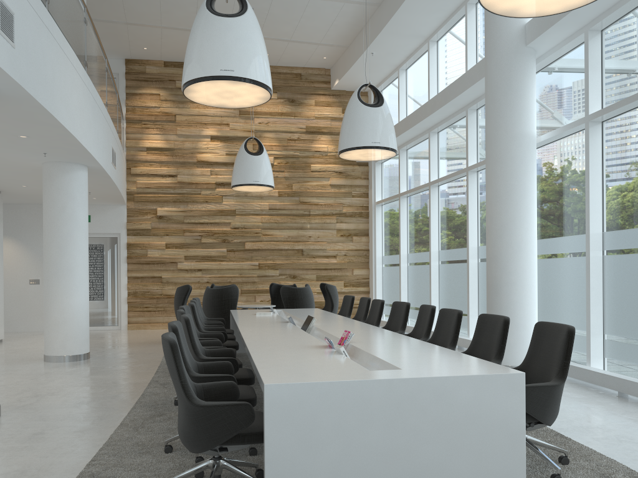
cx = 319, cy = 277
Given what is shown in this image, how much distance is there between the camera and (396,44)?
11595mm

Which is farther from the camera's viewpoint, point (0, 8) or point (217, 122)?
point (217, 122)

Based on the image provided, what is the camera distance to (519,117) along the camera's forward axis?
7.22m

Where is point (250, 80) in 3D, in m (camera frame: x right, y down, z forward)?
(-0.63, -1.81, 5.09)

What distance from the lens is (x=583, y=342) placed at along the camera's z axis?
6979mm

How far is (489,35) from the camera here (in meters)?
7.44

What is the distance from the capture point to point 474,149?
31.9 ft

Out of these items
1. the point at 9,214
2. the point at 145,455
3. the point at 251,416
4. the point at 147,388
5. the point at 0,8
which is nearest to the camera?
the point at 251,416

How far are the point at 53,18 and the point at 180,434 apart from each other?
5489 millimetres

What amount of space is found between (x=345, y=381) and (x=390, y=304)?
10974mm

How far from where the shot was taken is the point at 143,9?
11101mm

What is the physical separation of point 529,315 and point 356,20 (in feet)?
25.1

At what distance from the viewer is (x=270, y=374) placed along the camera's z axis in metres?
3.17

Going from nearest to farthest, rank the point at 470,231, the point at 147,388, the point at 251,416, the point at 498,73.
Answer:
the point at 251,416, the point at 147,388, the point at 498,73, the point at 470,231

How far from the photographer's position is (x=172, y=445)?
4253mm

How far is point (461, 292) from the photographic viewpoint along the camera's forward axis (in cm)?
1031

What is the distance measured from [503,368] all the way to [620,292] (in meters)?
3.82

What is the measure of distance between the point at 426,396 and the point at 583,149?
526cm

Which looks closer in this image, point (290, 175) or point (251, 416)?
point (251, 416)

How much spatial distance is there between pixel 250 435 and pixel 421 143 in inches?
396

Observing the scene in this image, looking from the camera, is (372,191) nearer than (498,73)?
No

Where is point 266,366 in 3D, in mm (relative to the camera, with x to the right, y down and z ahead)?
(-331, 560, 3473)

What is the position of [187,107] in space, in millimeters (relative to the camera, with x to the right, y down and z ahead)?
(-3288, -4248, 13854)
